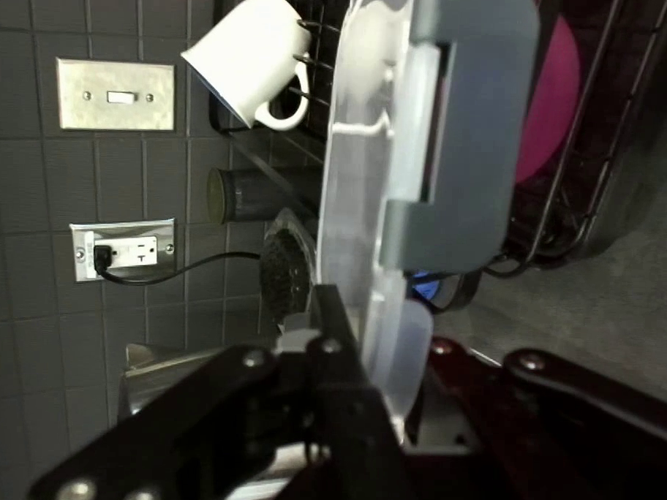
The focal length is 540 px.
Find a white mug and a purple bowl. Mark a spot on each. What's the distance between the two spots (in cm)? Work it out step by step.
White mug: at (251, 58), depth ≈ 46.9 cm
Purple bowl: at (551, 101), depth ≈ 23.2 cm
Difference in the image plane ≈ 17.2 cm
Depth difference = 46.9 - 23.2 = 23.7 cm
Distance = sqrt(difference in the image plane^2 + depth difference^2) = sqrt(17.2^2 + 23.7^2) = 29.3 cm
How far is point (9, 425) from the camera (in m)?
0.636
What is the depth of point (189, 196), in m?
0.607
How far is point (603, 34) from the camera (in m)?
0.224
